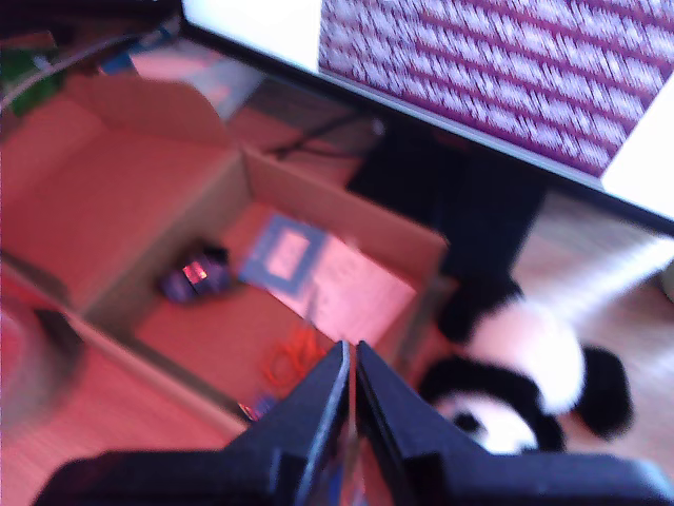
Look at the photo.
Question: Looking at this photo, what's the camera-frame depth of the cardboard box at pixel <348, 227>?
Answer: 45.3 cm

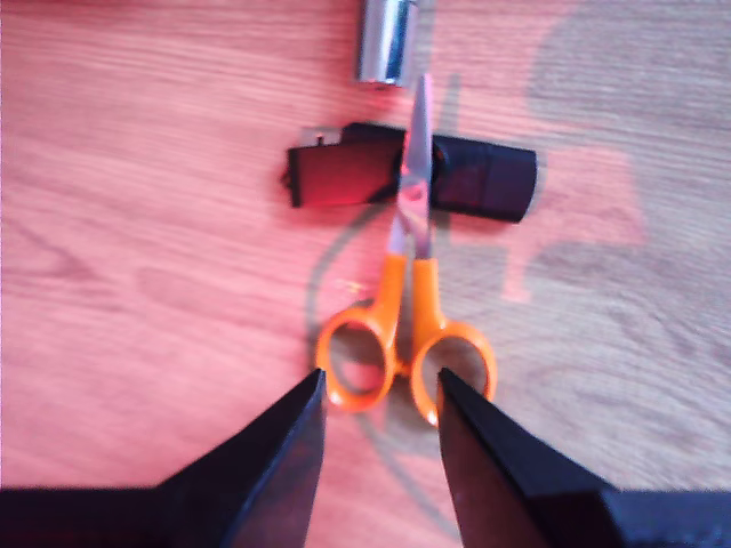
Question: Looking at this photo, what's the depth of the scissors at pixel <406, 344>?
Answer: 16.2 cm

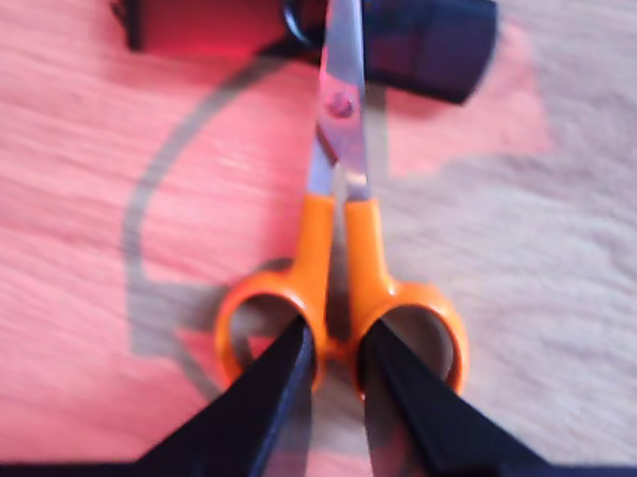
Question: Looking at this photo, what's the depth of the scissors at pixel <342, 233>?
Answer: 13.4 cm

